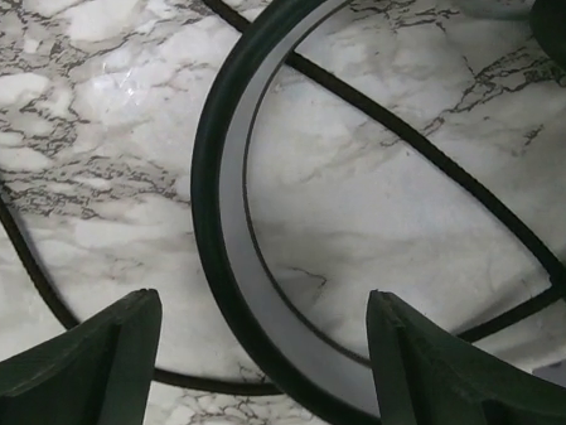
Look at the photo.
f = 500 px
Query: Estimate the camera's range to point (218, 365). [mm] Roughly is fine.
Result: ~187 mm
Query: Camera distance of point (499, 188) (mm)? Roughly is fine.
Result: ~165 mm
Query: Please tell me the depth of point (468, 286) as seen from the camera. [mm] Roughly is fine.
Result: ~174 mm
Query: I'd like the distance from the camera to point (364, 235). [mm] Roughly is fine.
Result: ~172 mm
